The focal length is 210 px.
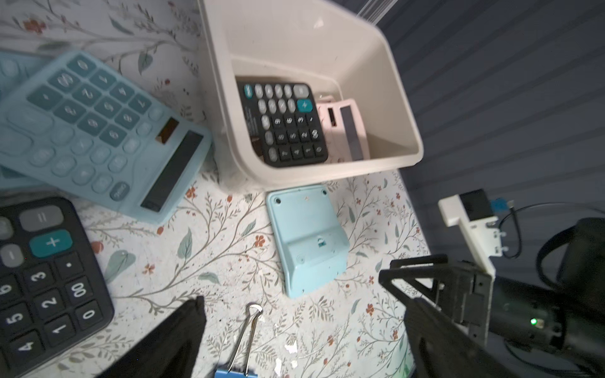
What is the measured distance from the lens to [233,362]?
237mm

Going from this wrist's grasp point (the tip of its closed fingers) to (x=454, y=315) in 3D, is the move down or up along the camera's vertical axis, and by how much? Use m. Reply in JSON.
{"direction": "down", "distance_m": 0.056}

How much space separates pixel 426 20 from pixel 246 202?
56.2cm

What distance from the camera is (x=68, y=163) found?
0.597ft

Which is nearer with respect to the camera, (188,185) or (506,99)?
(188,185)

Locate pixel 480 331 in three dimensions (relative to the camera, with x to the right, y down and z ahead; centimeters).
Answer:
(16.0, 11.9, 18.9)

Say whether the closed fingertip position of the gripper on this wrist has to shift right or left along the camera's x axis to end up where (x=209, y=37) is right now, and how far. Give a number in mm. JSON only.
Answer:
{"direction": "left", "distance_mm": 73}

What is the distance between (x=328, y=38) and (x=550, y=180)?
480 millimetres

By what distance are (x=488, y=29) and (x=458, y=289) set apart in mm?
496

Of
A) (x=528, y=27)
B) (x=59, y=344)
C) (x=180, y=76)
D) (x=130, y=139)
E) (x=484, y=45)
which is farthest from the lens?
(x=484, y=45)

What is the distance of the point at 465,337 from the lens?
0.07 m

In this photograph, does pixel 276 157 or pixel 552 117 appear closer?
pixel 276 157

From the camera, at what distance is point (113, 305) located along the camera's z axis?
0.20 m

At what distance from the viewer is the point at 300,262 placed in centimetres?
28.1

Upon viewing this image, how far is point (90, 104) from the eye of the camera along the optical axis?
0.655 feet

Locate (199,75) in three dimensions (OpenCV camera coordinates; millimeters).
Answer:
(-146, -152, 303)

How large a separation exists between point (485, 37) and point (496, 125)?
0.543ft

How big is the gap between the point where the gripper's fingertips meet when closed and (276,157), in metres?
0.19

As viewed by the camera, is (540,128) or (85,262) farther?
(540,128)

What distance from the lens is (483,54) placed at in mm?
430

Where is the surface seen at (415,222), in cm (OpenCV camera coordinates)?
(27.8, 7.7, 52.1)

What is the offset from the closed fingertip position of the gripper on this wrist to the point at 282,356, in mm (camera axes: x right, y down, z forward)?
(-25, 150, 175)

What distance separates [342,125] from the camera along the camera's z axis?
1.164 feet

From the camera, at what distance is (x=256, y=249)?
0.29m

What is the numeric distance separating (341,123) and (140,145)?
27.7 centimetres

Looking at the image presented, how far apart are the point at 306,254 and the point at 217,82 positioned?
0.22 m

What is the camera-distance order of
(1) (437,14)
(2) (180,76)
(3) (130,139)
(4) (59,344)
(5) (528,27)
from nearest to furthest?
(4) (59,344) < (3) (130,139) < (2) (180,76) < (5) (528,27) < (1) (437,14)
